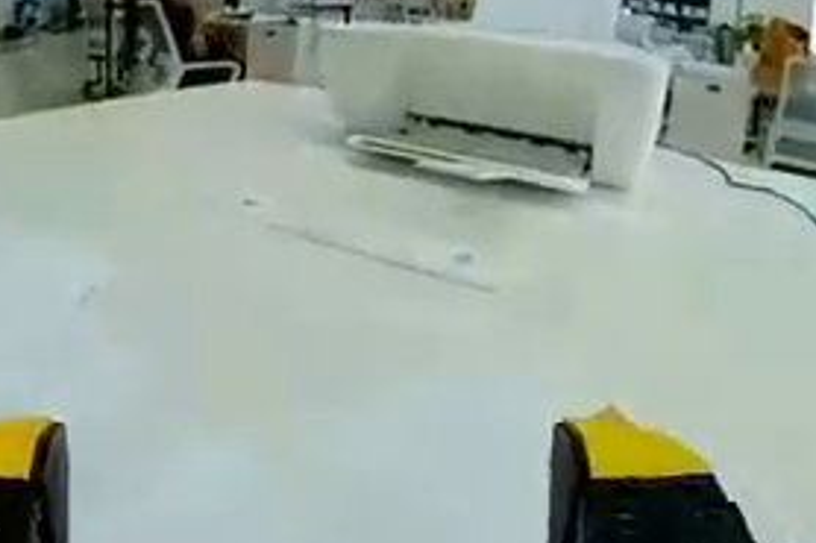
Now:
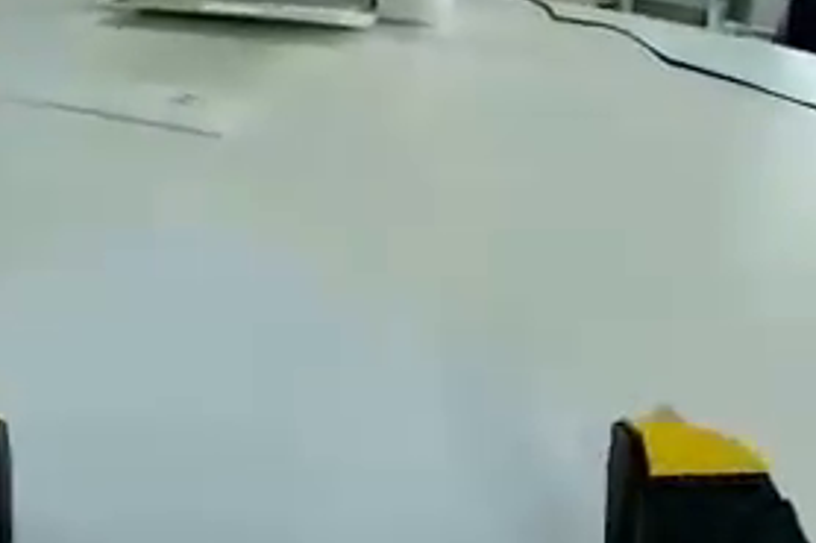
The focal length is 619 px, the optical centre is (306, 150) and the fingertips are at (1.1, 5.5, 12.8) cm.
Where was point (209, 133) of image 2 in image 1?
[482, 288]
